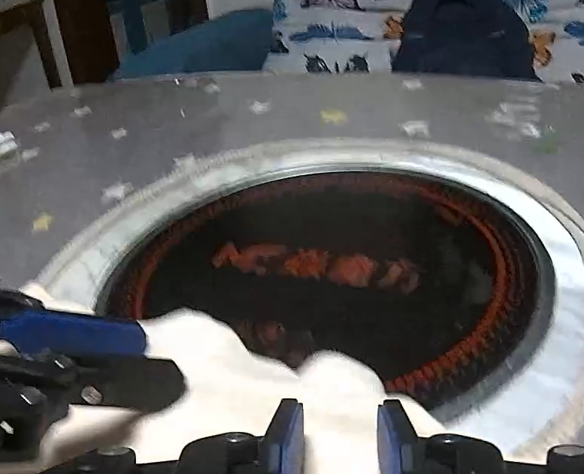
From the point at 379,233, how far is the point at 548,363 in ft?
0.425

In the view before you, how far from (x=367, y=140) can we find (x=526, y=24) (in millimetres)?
1406

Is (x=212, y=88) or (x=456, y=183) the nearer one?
(x=456, y=183)

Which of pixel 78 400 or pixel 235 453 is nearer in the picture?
pixel 235 453

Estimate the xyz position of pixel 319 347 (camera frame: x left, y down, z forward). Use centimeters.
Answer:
(-1.2, 4.8, 24.1)

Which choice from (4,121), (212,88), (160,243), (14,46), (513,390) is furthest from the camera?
(14,46)

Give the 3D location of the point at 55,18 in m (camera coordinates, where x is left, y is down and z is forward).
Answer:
(1.195, -1.102, 2.479)

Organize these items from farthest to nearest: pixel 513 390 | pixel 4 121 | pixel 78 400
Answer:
1. pixel 4 121
2. pixel 513 390
3. pixel 78 400

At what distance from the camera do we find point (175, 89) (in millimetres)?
629

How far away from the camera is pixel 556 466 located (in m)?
0.078

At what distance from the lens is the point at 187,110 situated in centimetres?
55.3

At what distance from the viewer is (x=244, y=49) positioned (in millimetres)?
1701

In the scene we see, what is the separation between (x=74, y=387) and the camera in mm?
157

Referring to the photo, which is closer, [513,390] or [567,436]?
[567,436]

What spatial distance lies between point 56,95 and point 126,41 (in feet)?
8.802

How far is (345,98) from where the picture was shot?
509mm

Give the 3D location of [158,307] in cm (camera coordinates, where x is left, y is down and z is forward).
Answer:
(7.0, 3.6, 28.3)

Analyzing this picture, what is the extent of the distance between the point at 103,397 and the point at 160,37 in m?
3.644

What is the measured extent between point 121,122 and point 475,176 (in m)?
0.368

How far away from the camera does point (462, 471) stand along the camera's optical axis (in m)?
0.081

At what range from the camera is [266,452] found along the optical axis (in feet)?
0.320

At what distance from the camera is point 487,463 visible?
8.2cm

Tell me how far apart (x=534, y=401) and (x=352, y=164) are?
0.234 meters
